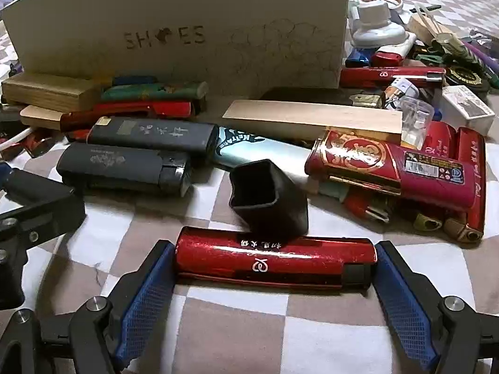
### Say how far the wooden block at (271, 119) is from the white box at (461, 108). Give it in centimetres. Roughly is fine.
12

